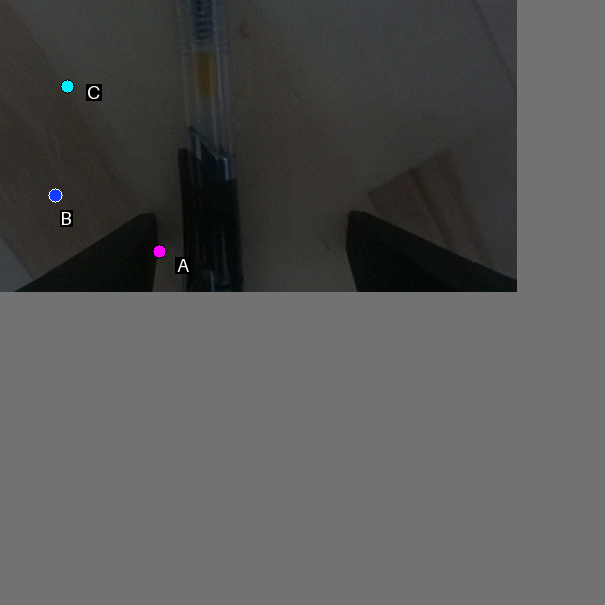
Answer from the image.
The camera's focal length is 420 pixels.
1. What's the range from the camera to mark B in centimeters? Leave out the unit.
10.1
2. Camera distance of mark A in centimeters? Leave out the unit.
10.6
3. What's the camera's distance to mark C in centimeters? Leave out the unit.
9.6
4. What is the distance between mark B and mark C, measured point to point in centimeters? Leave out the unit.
2.8
